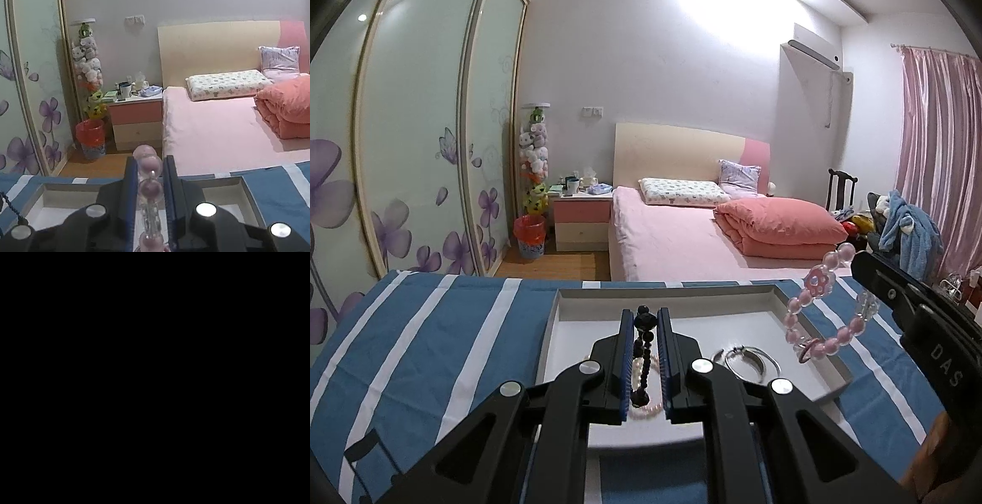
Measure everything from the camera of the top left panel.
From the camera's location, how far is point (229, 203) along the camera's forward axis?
338 mm

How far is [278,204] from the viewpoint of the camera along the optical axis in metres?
0.316

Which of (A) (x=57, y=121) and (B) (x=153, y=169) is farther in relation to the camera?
(A) (x=57, y=121)

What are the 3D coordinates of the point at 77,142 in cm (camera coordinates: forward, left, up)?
(227.6, 74.5, -16.5)

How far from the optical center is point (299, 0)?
6.192 feet

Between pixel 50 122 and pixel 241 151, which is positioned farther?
pixel 50 122

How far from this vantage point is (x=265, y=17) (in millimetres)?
1983

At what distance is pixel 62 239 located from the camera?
66 millimetres

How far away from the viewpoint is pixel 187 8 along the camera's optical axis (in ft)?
6.584

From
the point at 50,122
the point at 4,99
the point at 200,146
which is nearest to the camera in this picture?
the point at 200,146

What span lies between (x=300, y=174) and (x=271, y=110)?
104.5cm

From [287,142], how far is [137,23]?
164.7 centimetres

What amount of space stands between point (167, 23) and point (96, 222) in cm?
221.0

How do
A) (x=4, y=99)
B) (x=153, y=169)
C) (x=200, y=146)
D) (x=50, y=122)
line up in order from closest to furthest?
1. (x=153, y=169)
2. (x=200, y=146)
3. (x=4, y=99)
4. (x=50, y=122)

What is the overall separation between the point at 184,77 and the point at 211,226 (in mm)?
2139

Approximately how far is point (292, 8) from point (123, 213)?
2575mm

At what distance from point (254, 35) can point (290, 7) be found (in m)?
0.542

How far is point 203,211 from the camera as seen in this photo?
80 mm

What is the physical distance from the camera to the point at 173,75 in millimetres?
2149

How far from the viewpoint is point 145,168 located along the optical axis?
0.123 metres

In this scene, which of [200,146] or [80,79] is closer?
[200,146]

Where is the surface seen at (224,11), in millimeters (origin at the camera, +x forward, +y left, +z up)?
(1995, -641, 1030)

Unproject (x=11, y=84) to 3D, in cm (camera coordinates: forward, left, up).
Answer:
(133.9, 91.1, 24.2)
